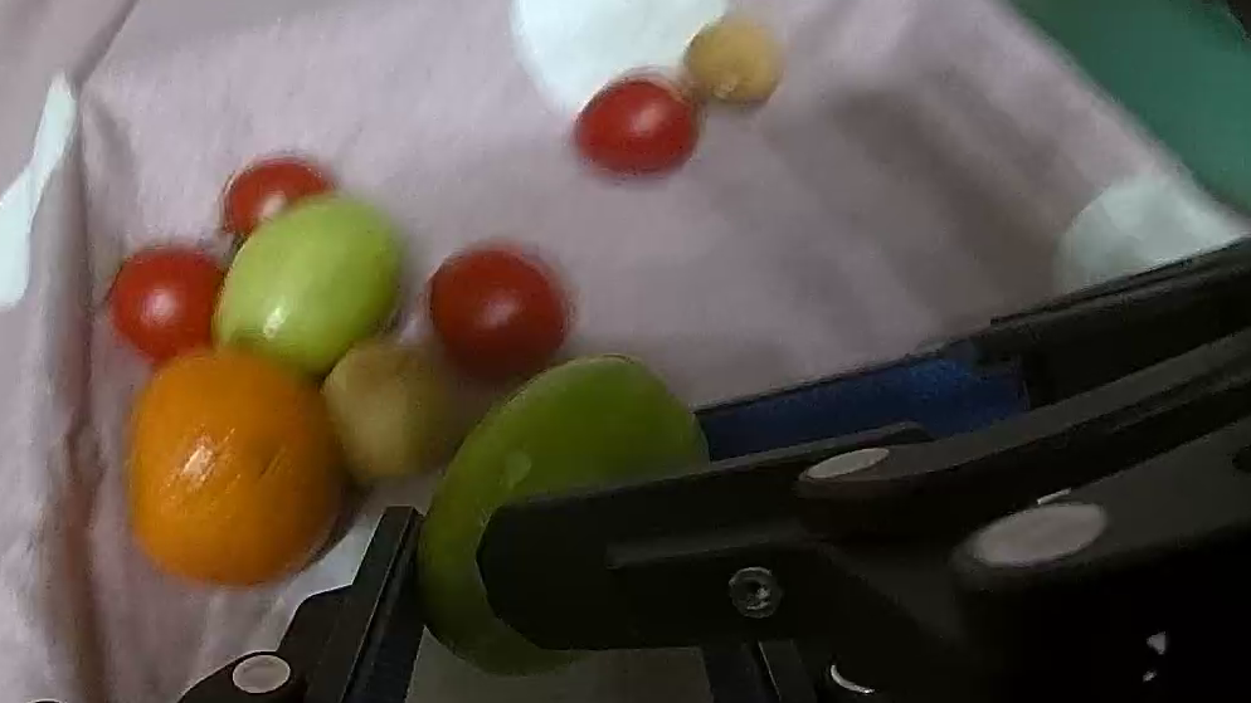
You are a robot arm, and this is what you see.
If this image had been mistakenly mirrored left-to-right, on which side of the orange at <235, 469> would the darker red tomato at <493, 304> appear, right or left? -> left
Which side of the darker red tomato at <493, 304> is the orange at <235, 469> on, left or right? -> left
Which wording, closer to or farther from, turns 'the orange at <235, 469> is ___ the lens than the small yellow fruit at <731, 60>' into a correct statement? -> closer to
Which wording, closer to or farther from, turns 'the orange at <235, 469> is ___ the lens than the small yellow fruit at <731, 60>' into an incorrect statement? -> farther from
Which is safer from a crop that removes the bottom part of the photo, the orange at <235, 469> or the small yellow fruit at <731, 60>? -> the small yellow fruit
